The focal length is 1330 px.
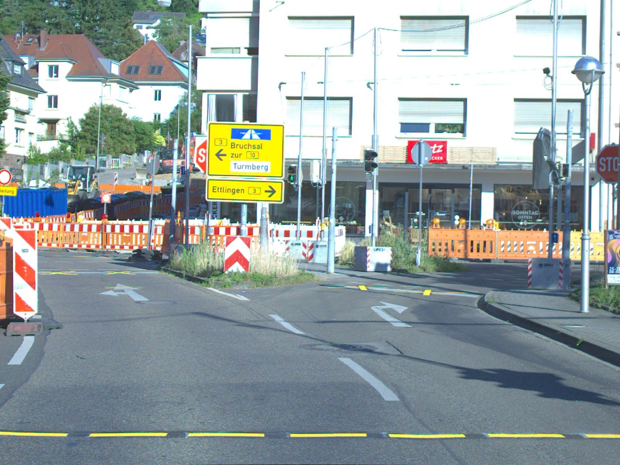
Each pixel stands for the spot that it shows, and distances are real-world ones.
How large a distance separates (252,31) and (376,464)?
43.7 m

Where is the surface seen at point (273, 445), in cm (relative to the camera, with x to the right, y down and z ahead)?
(-24, 140, 875)

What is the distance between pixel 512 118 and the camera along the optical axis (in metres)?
48.2

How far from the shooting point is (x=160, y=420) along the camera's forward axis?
9.70m

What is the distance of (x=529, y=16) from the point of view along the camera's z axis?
4838 centimetres

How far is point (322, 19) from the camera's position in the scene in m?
49.7

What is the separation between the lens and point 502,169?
4688cm

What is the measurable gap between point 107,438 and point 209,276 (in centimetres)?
1817

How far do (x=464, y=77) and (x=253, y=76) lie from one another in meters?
8.05

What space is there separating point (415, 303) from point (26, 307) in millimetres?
7960

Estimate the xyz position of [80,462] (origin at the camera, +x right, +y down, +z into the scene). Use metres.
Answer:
(-1.39, 1.38, 8.00)

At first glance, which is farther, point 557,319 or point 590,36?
point 590,36

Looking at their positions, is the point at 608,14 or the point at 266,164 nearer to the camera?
the point at 266,164

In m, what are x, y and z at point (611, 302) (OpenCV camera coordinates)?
(4.68, 1.07, 20.72)

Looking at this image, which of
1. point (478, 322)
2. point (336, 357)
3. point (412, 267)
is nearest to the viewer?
point (336, 357)

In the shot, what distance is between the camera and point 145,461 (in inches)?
319

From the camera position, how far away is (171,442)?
8.81 meters

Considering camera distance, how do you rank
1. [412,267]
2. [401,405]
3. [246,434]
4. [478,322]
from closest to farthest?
1. [246,434]
2. [401,405]
3. [478,322]
4. [412,267]

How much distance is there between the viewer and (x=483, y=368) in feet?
43.4

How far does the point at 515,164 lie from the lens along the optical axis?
4681cm

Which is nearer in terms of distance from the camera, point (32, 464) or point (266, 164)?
point (32, 464)

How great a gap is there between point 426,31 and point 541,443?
4104cm

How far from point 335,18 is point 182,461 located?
140ft
